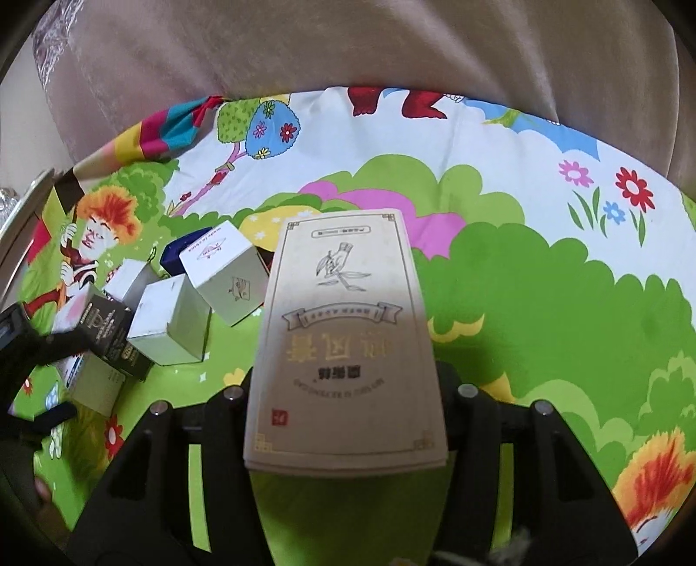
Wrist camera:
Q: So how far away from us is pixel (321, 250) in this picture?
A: about 0.100 metres
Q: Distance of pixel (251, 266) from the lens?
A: about 0.141 metres
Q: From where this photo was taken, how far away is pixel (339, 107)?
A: about 0.238 metres
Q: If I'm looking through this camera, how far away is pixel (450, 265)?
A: about 0.151 metres
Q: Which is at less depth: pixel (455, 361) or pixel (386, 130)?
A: pixel (455, 361)
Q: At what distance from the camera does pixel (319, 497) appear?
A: about 0.085 metres
